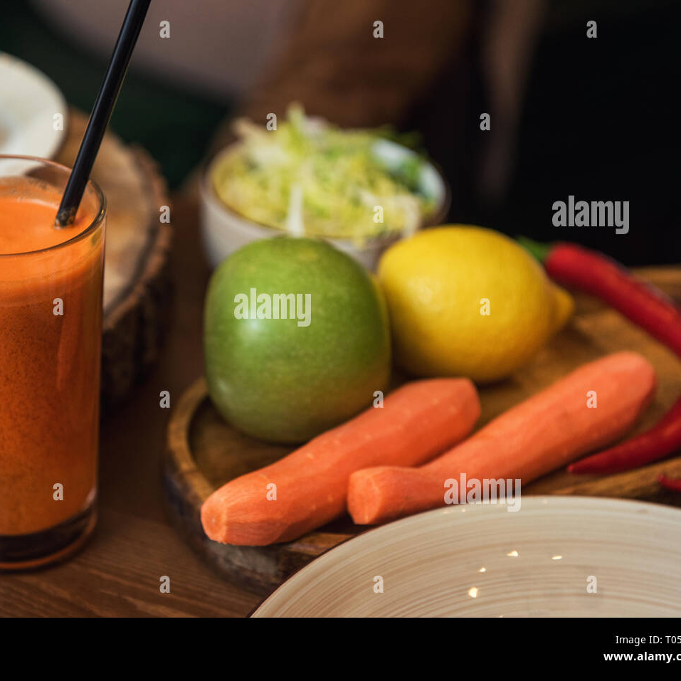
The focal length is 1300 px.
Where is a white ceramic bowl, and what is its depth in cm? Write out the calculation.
Location: (247, 231)
Edges: (201, 224), (447, 200)
Span in pixels = √((447 − 201)² + (224 − 200)²) = 247 px
Real span ≈ 11.7 cm
Depth = focal length × real span ÷ span in pixels = 1300 × 11.7 ÷ 247 = 61.6 cm
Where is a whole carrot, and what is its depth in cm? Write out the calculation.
Location: (516, 440)
Edges: (352, 514), (652, 378)
Span in pixels = √((652 − 352)² + (514 − 378)²) = 329 px
Real span ≈ 13.0 cm
Depth = focal length × real span ÷ span in pixels = 1300 × 13.0 ÷ 329 = 51.4 cm
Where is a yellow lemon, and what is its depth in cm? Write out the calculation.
Location: (469, 302)
Edges: (382, 284), (563, 323)
Span in pixels = √((563 − 382)² + (323 − 284)²) = 185 px
Real span ≈ 7.8 cm
Depth = focal length × real span ÷ span in pixels = 1300 × 7.8 ÷ 185 = 54.8 cm
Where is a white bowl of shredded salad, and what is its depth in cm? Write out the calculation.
Location: (317, 188)
Edges: (201, 188), (448, 191)
Span in pixels = √((448 − 201)² + (191 − 188)²) = 247 px
Real span ≈ 12.2 cm
Depth = focal length × real span ÷ span in pixels = 1300 × 12.2 ÷ 247 = 64.2 cm
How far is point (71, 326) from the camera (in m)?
0.450
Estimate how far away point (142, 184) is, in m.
0.654
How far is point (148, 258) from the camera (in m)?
0.585
